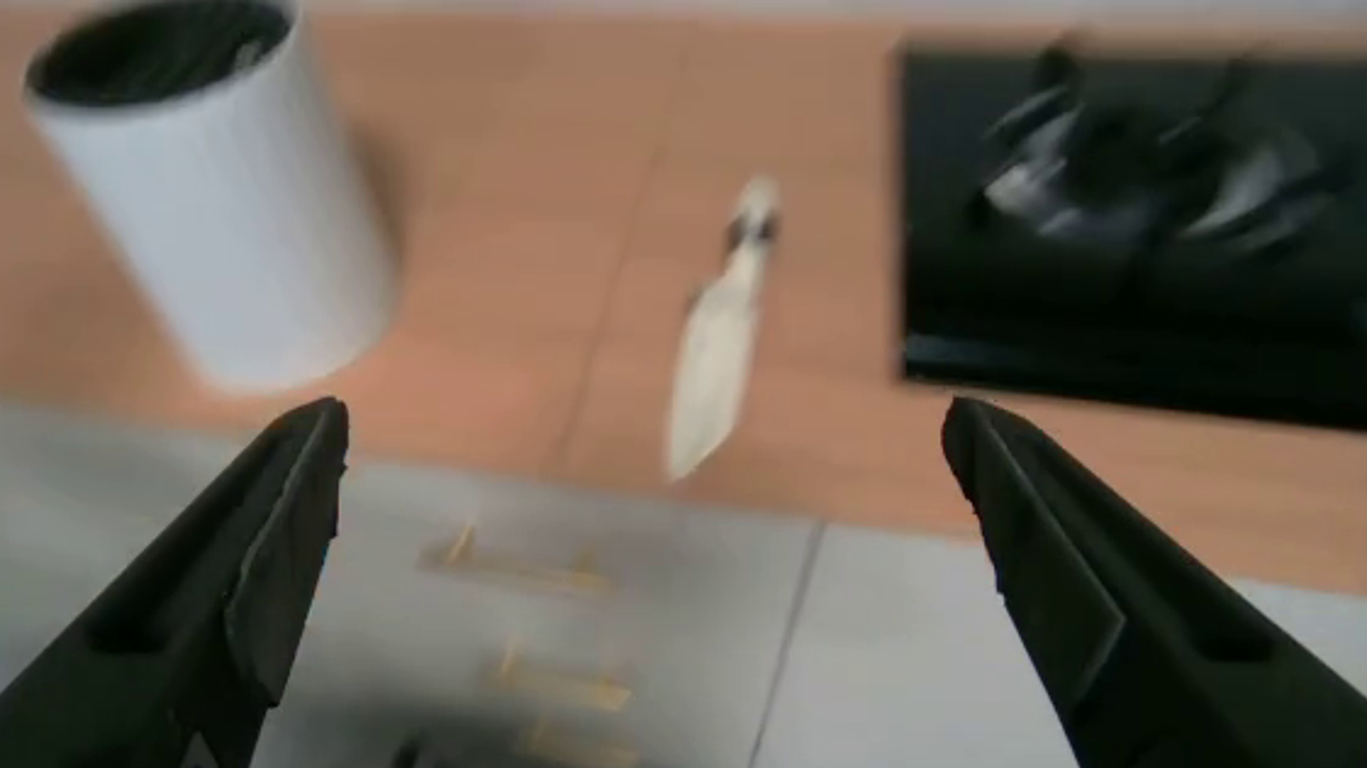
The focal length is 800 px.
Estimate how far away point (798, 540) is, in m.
0.469
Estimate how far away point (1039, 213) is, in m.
0.519
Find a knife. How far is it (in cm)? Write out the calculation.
Location: (717, 366)
Edges: (685, 322), (754, 336)
Size in pixels = sqrt((754 - 685)^2 + (336 - 322)^2) = 70 px
Physical size ≈ 4.3 cm
Distance = focal length * physical size / size in pixels = 800 * 4.3 / 70 = 49.1 cm
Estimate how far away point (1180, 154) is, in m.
0.535
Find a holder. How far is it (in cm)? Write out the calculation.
Location: (215, 198)
Edges: (112, 240), (346, 132)
Size in pixels = sqrt((346 - 112)^2 + (240 - 132)^2) = 258 px
Physical size ≈ 14.6 cm
Distance = focal length * physical size / size in pixels = 800 * 14.6 / 258 = 45.3 cm
